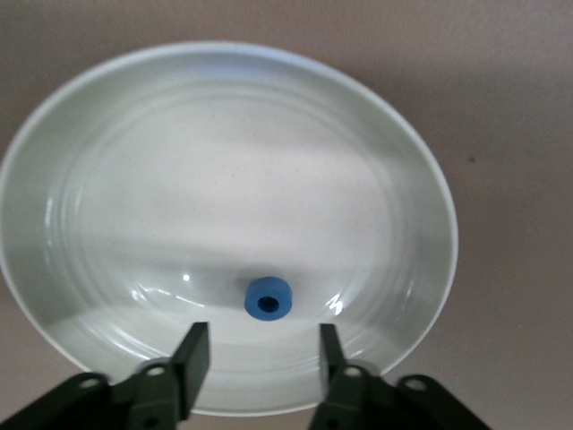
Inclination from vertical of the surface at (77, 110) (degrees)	37
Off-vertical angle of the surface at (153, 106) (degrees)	59
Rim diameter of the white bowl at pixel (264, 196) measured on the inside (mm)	187
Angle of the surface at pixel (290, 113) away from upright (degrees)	74
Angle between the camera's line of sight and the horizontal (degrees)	62
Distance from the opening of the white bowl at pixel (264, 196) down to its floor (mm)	23
